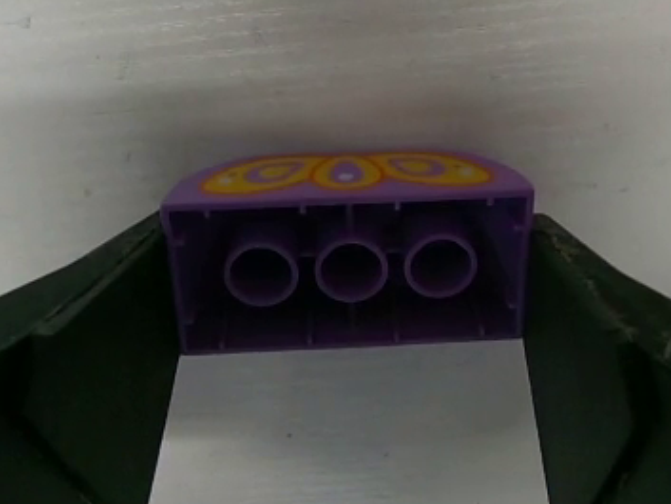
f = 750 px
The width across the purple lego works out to 1.4 inches.
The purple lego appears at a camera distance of 5.2 inches.
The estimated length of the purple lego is 2.4 inches.
